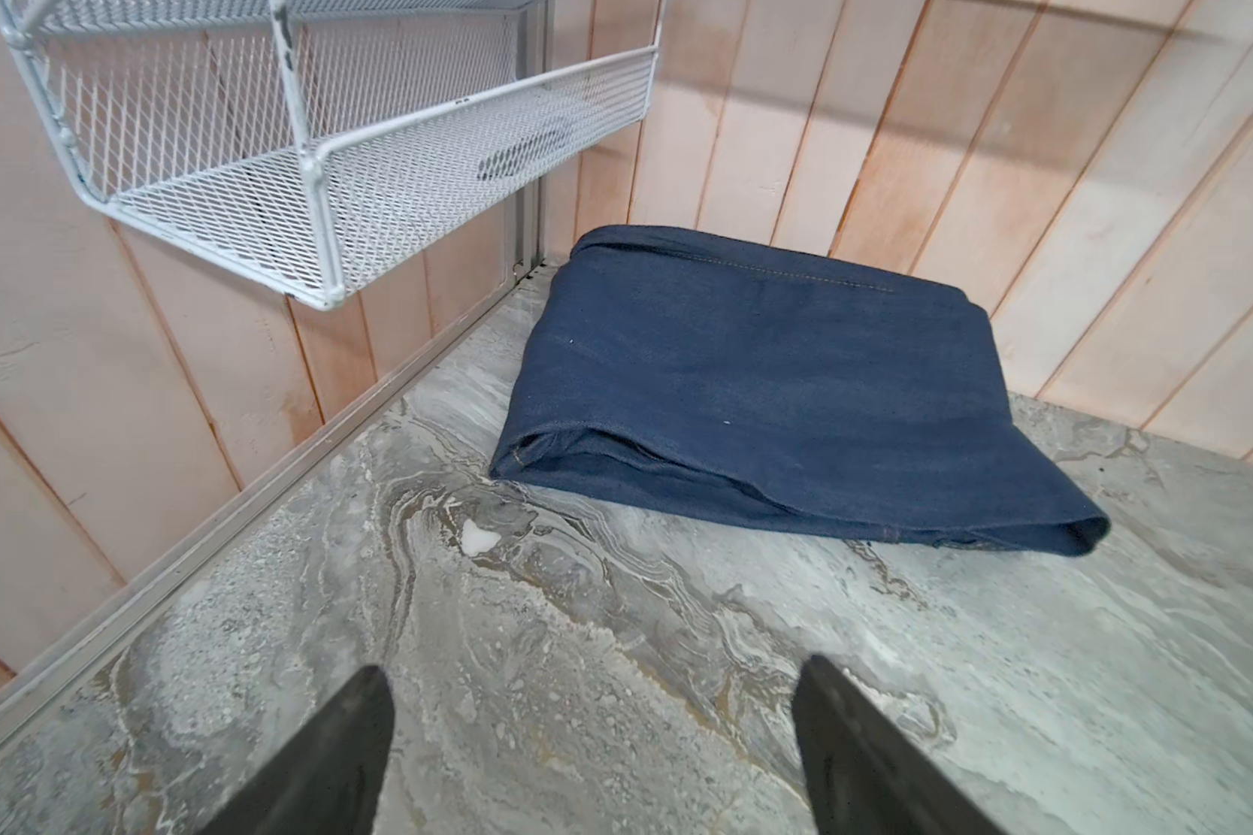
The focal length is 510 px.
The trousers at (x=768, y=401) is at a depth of 0.32 metres.
